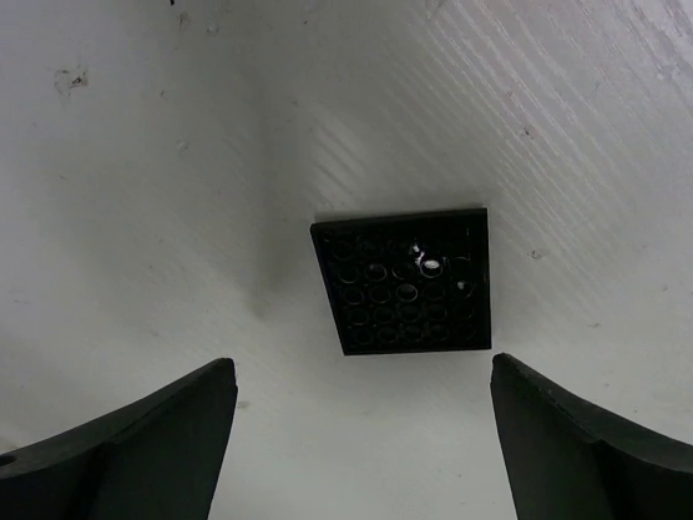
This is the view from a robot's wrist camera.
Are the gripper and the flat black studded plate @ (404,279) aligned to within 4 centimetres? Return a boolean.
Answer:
true
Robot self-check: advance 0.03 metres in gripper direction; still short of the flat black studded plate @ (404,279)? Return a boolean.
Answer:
false
